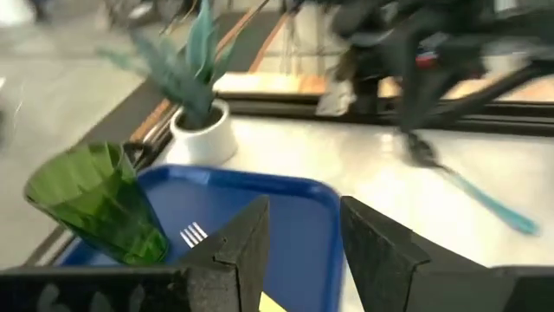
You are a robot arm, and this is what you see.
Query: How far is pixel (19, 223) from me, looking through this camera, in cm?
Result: 162 centimetres or so.
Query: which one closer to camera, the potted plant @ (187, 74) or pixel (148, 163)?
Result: That would be the potted plant @ (187, 74).
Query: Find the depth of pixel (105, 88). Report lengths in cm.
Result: Roughly 271 centimetres from the viewpoint.
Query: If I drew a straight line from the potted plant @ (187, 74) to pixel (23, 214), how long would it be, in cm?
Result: It's about 195 centimetres.
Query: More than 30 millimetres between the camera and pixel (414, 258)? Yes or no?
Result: Yes
